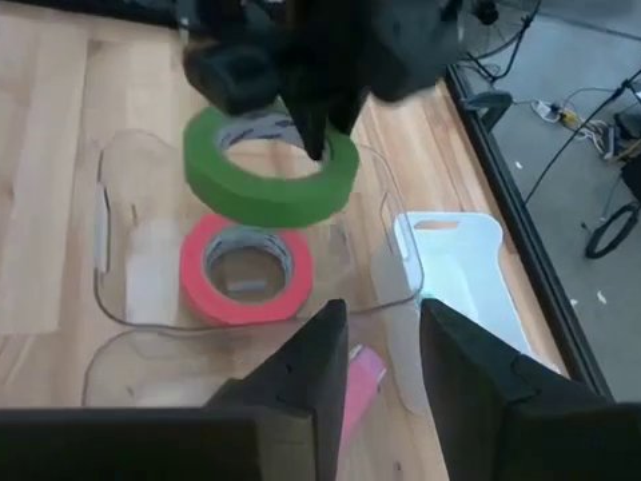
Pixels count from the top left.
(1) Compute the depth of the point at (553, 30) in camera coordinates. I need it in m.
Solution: It's 3.189 m away.
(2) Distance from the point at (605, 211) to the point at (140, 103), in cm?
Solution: Roughly 242.4 cm in a straight line.
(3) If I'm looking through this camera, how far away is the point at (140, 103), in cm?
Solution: 51.4 cm, roughly.
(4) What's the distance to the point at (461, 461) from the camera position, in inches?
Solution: It's roughly 3.0 in from the lens.
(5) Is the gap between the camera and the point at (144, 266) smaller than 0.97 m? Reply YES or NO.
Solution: YES
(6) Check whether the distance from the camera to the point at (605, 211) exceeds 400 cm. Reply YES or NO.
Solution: NO
